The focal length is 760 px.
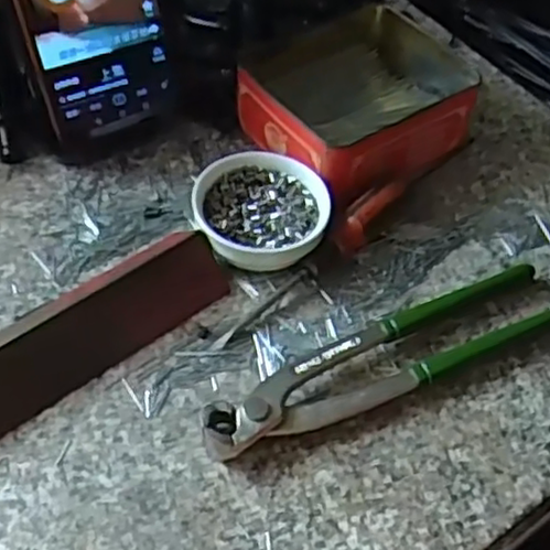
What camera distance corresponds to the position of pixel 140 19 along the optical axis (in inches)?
16.81

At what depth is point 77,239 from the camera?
41.8cm

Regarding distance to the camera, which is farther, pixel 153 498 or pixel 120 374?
pixel 120 374

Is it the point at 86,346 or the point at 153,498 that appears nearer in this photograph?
the point at 153,498

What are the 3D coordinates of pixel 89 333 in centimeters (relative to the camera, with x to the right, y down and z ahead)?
(-8.8, 2.8, 36.4)

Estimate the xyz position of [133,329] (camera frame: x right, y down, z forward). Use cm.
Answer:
(-6.9, 2.6, 37.4)

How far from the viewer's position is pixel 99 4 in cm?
41.1

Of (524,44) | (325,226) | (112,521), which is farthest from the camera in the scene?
(524,44)

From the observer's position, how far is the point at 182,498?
1.080 ft

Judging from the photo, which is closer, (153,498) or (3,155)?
(153,498)

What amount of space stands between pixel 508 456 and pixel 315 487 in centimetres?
9.3

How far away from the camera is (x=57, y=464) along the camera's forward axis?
1.100 ft

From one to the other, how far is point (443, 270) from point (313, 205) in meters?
0.081

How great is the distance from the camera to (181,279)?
386 millimetres

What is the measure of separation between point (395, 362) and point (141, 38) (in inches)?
8.97

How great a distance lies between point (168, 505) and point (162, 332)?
8.9 cm

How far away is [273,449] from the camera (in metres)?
0.347

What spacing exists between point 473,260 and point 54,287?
0.229m

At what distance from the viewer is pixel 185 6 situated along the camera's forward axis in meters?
0.487

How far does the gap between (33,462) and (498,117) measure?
0.365 meters

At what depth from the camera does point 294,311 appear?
1.302 feet

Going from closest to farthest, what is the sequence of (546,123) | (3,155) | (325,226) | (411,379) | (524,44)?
(411,379) < (325,226) < (3,155) < (546,123) < (524,44)

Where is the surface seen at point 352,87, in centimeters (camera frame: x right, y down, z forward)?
(5.2, -12.7, 51.9)
